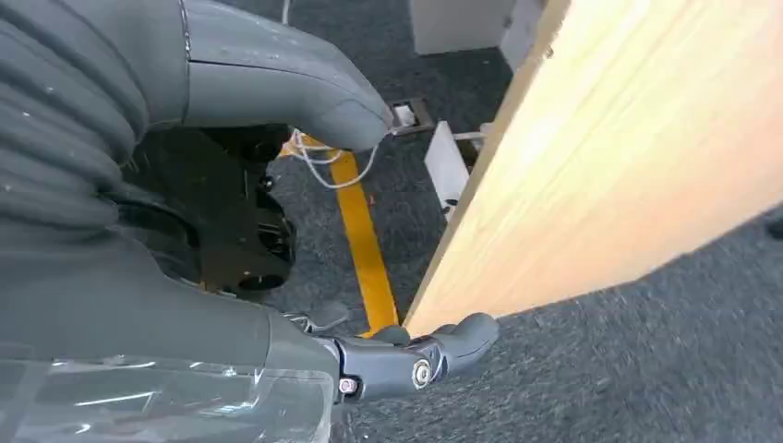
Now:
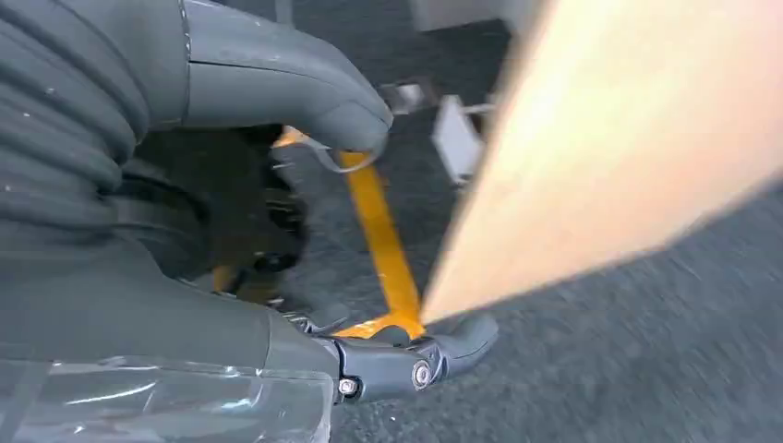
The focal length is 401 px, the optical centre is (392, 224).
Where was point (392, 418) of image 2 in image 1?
[365, 436]
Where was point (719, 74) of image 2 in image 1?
[683, 138]
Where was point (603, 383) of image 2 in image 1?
[572, 411]
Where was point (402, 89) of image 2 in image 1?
[395, 110]
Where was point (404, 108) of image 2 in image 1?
[396, 129]
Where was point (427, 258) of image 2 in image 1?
[408, 278]
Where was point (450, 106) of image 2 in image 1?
[439, 131]
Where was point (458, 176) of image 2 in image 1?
[445, 201]
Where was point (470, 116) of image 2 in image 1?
[458, 144]
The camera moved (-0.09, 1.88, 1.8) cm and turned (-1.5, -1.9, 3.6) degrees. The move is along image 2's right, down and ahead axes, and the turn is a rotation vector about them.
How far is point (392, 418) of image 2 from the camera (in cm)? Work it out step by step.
In image 1: (365, 436)
Lens distortion: small
Without the rotation = (365, 436) rotated by (1.5, 1.9, -3.6) degrees = (391, 423)
Parallax in y = 423 − 418 = 5 px, too small to triangulate
Depth ≈ 68.2 cm
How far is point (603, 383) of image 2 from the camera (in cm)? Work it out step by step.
In image 1: (572, 411)
Lens distortion: small
Without the rotation = (572, 411) rotated by (1.5, 1.9, -3.6) degrees = (597, 389)
Parallax in x = 597 − 603 = -6 px, too small to triangulate
Depth ≈ 73.4 cm
